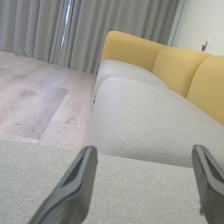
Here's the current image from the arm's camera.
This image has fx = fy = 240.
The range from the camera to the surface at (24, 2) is 3.5 m.
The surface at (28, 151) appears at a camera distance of 0.4 m.
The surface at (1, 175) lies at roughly 0.3 m from the camera.
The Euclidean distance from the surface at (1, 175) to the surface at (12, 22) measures 3.7 m.
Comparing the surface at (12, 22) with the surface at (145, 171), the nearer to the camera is the surface at (145, 171).
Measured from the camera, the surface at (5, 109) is 1.5 m away.
